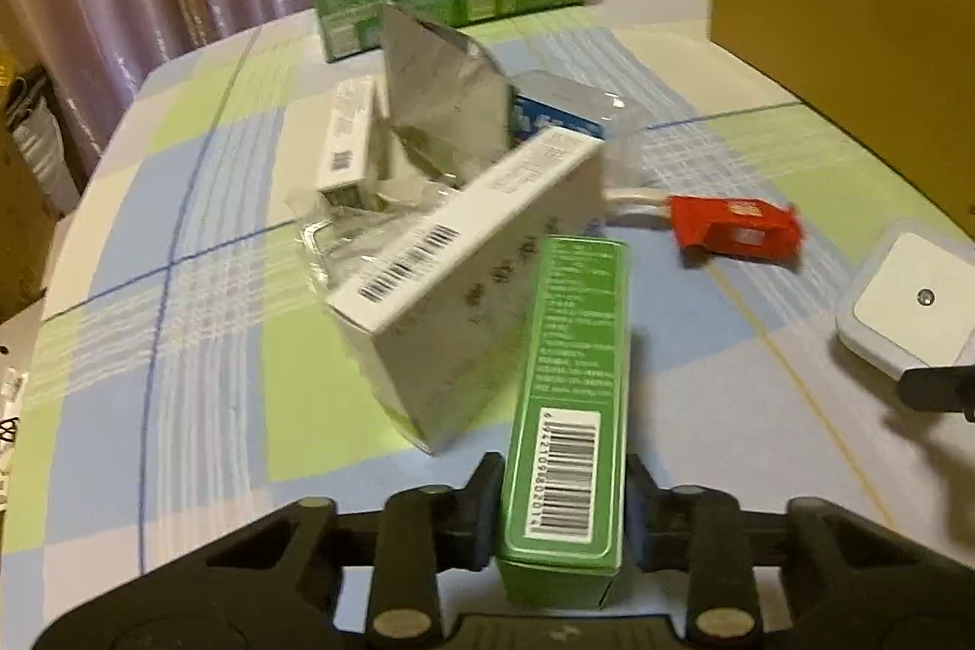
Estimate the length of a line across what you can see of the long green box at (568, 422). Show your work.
Physical span ≈ 2.9 cm
Endpoints: (513, 421), (626, 425)
Span in pixels = √((626 - 513)² + (425 - 421)²) = 113 px
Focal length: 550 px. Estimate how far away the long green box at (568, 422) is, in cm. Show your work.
Distance from the camera = focal length · physical span / span in pixels = 550 · 2.9 / 113 = 14.1 cm
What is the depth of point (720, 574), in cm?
7.2
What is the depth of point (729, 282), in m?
0.254
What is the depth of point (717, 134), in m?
0.337
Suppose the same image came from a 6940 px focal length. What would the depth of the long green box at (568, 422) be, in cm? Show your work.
Distance from the camera = focal length · physical span / span in pixels = 6940 · 2.9 / 113 = 178.1 cm
